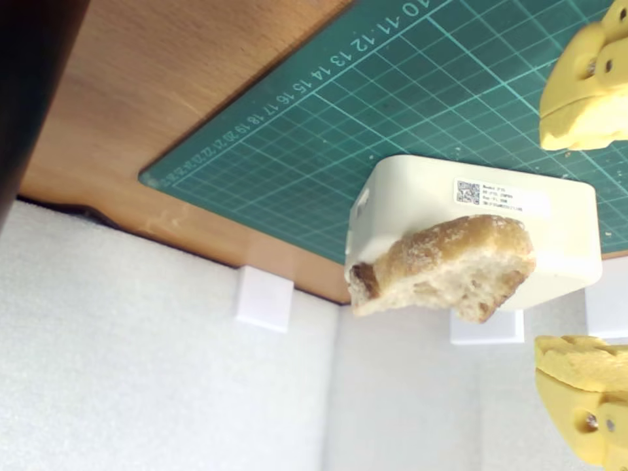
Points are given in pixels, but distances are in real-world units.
The estimated distance from point x=75, y=184 to point x=427, y=253 is 328 millimetres.
The distance separating point x=99, y=112 and point x=507, y=241 is roughly 258 millimetres.
Point x=320, y=365 is at a depth of 654 millimetres.
Measured from the camera, point x=427, y=253 is 257 millimetres away.
Seen from the camera, point x=507, y=241 lies at a depth of 240 millimetres.
Seen from the camera, point x=422, y=146 lies at a depth of 305 millimetres.
The distance from the camera to point x=99, y=112 is 318 millimetres.
The camera sees point x=418, y=82 at a depth of 254 millimetres.
